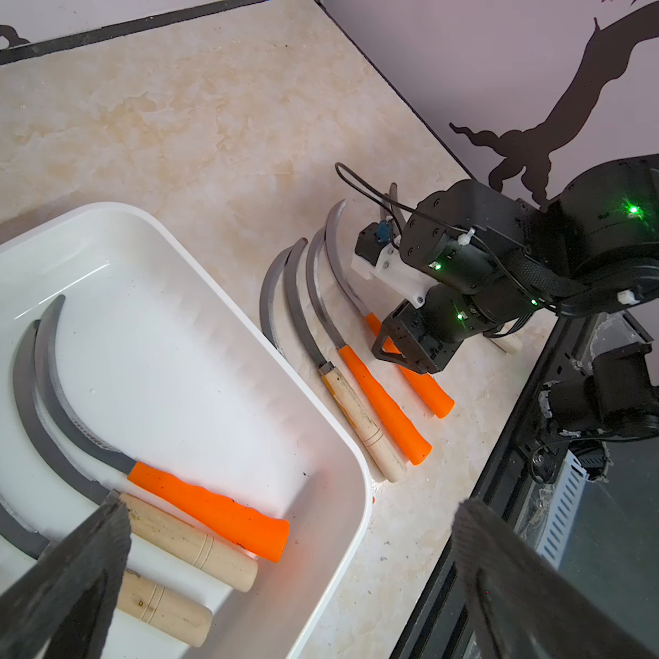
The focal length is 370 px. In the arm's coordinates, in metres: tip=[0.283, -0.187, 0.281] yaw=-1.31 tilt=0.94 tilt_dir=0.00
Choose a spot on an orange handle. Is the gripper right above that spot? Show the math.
Orange handle: at (206, 507)
Going straight down, the gripper lands at: (191, 504)
Error right in the image: about 0.013 m
Error up in the image: about -0.002 m
Image right, in the arm's axes = (cos(yaw), sin(yaw)) = (cos(-1.31), sin(-1.31)) = (0.258, -0.966)
Image up, in the arm's axes = (-sin(yaw), cos(yaw)) = (0.966, 0.258)
Move = error right * image right + error up * image up = 0.013 * (0.258, -0.966) + (-0.002) * (0.966, 0.258) = (0.001, -0.013) m
Target = tip + move = (0.283, -0.187) + (0.001, -0.013) = (0.284, -0.200) m
Distance to move = sqrt(0.001^2 + (-0.013)^2) = 0.013 m
Lined up (within 0.02 m)? 0.013 < 0.02, so yes
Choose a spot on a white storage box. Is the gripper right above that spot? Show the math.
White storage box: at (349, 473)
Going straight down, the gripper lands at: (191, 504)
Error right in the image: about 0.133 m
Error up in the image: about 0.022 m
Image right, in the arm's axes = (cos(yaw), sin(yaw)) = (cos(-1.31), sin(-1.31)) = (0.258, -0.966)
Image up, in the arm's axes = (-sin(yaw), cos(yaw)) = (0.966, 0.258)
Move = error right * image right + error up * image up = 0.133 * (0.258, -0.966) + 0.022 * (0.966, 0.258) = (0.056, -0.123) m
Target = tip + move = (0.283, -0.187) + (0.056, -0.123) = (0.339, -0.310) m
Distance to move = sqrt(0.056^2 + (-0.123)^2) = 0.135 m
Lined up (within 0.02 m)? 0.135 >= 0.02, so no
